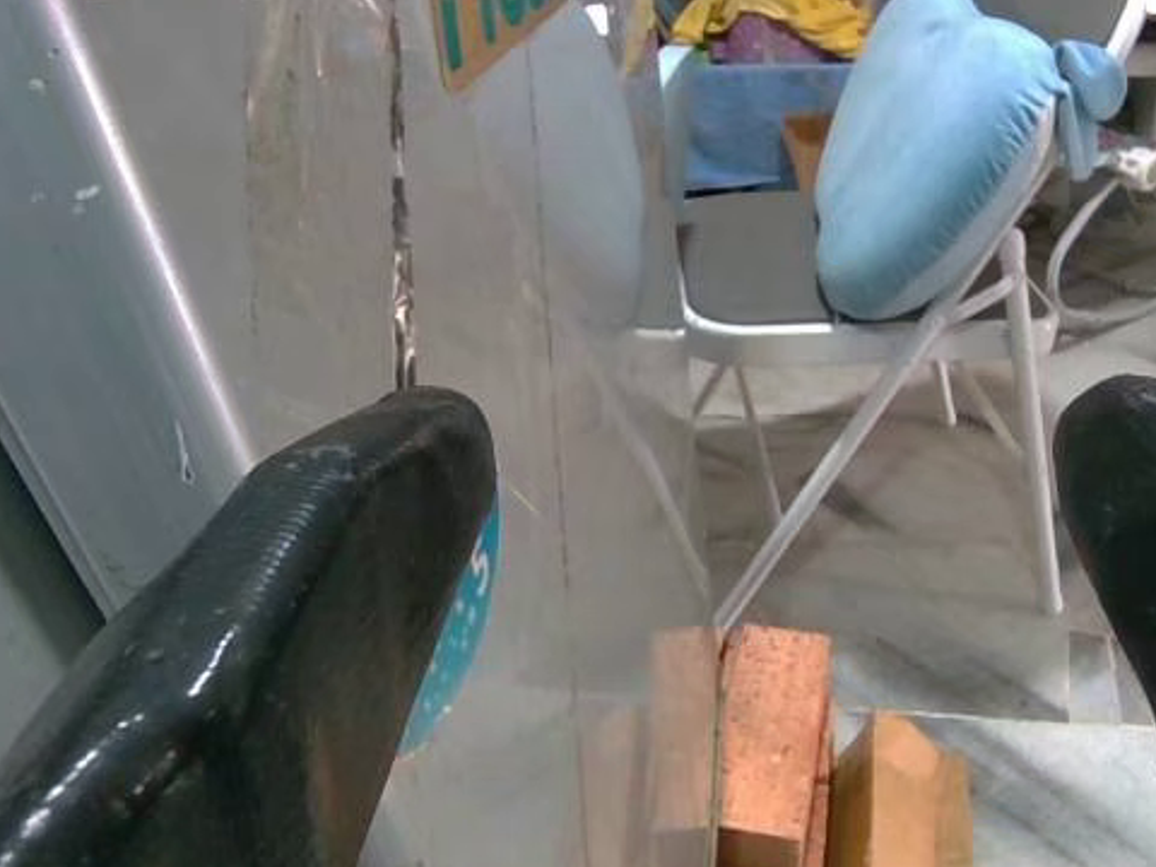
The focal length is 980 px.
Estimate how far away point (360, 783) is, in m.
0.07
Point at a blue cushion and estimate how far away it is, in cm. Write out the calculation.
Location: (930, 155)
Edge pixels: (872, 318), (1015, 27)
Size in the image = sqrt((1015 - 872)^2 + (318 - 27)^2) = 324 px
True size: about 28.1 cm
Depth = focal length * true size / size in the image = 980 * 28.1 / 324 = 85.0 cm
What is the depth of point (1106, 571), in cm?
9.0
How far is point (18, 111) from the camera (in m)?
0.12
